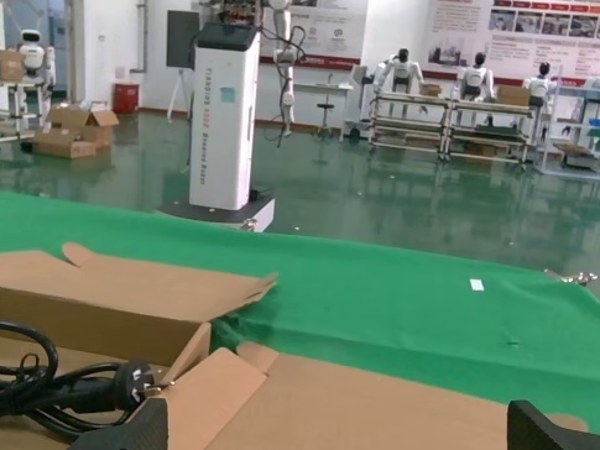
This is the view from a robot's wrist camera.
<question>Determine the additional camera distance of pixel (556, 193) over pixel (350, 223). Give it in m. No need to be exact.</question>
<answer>approximately 1.3 meters</answer>
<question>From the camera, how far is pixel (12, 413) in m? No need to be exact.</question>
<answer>approximately 0.4 meters</answer>
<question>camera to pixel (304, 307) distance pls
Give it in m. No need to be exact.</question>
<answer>approximately 0.6 meters</answer>
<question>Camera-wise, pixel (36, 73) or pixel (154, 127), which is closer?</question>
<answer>pixel (36, 73)</answer>
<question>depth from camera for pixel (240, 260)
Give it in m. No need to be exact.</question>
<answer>approximately 0.7 meters</answer>
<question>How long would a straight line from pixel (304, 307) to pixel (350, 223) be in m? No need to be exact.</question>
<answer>approximately 2.9 meters</answer>
